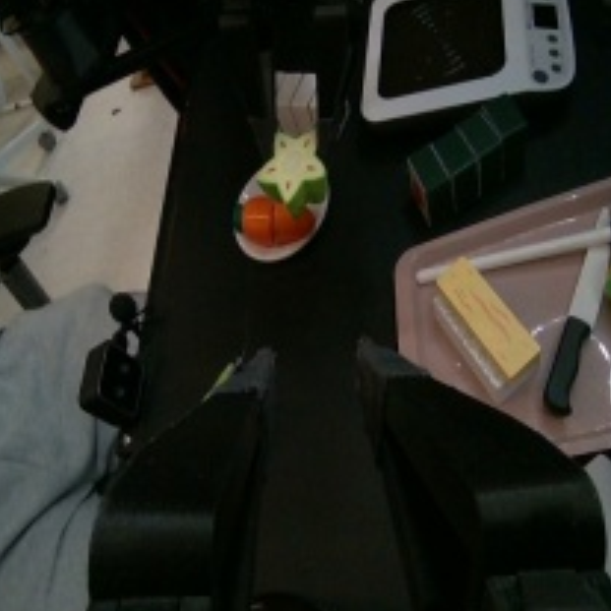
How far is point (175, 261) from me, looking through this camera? Around 49.0 centimeters.
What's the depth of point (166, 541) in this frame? About 7.0 centimeters.
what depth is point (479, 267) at Maybe 36.0 centimeters.
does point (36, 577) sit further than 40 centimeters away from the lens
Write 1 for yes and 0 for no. 1
